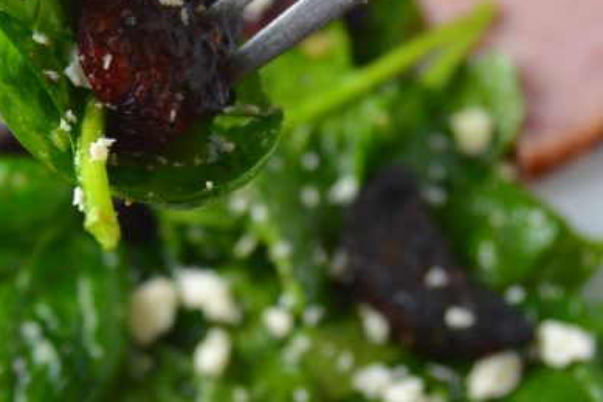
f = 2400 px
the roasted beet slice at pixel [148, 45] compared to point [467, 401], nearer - the roasted beet slice at pixel [148, 45]
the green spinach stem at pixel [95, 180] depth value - 33.1 cm
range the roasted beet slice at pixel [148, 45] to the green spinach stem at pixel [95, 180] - 2.4 cm
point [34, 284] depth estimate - 42.5 cm
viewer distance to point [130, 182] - 35.0 cm
